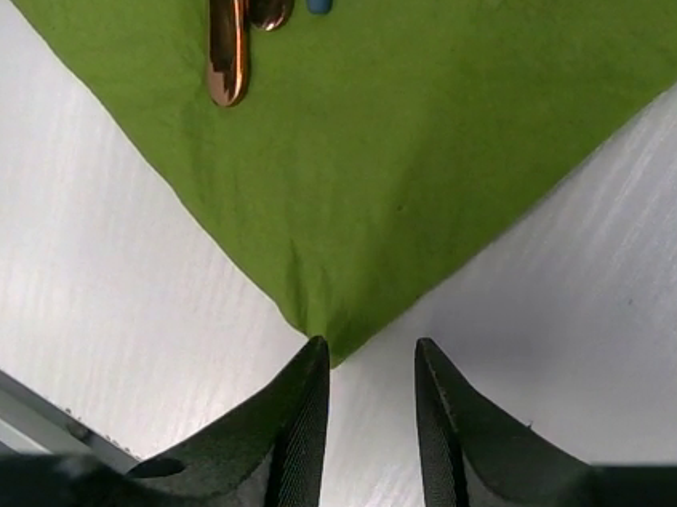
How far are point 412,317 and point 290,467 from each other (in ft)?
0.231

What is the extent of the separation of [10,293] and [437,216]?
0.143m

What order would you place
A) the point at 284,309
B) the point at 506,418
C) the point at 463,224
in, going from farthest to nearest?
the point at 284,309
the point at 463,224
the point at 506,418

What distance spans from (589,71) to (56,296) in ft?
0.533

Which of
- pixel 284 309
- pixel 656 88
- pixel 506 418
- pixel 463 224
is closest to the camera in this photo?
pixel 506 418

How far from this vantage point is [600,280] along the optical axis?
0.132m

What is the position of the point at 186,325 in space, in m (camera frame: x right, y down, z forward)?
(-0.043, 0.021, 0.180)

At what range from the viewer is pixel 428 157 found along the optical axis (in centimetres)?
14.0

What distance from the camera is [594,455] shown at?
14.1cm

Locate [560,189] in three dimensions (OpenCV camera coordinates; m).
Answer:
(0.047, -0.014, 0.131)

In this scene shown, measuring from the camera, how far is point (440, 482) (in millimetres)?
93

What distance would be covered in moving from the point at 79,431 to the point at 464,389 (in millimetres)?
149

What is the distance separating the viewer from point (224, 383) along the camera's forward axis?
179mm

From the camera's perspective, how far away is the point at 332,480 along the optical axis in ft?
0.566

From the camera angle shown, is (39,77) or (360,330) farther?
(39,77)

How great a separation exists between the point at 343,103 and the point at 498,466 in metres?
0.094

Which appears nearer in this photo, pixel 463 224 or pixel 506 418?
pixel 506 418

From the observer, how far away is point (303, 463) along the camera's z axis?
10.0cm

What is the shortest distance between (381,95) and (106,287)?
10.1 centimetres

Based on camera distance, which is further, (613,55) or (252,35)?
(252,35)

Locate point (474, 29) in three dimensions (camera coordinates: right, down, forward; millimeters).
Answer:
(28, -46, 130)

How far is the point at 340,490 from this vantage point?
0.173 m

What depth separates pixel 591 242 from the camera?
13.1 centimetres
